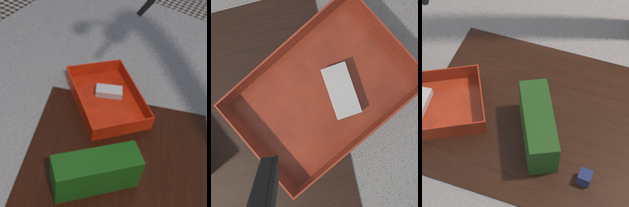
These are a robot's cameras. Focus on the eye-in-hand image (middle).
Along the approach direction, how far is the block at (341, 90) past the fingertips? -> 9.4 in
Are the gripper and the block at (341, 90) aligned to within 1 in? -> nope
